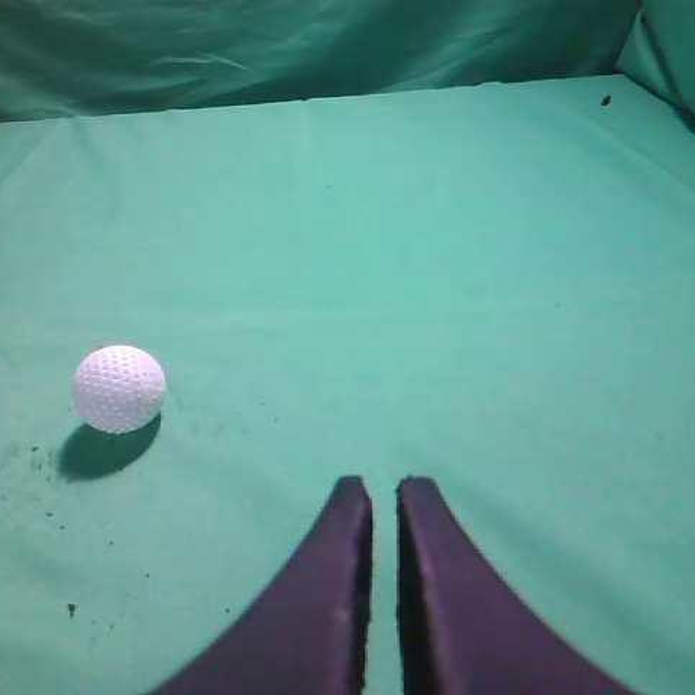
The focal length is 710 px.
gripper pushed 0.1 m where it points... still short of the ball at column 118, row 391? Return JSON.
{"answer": true}

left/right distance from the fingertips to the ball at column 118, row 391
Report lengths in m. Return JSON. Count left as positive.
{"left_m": 0.11}

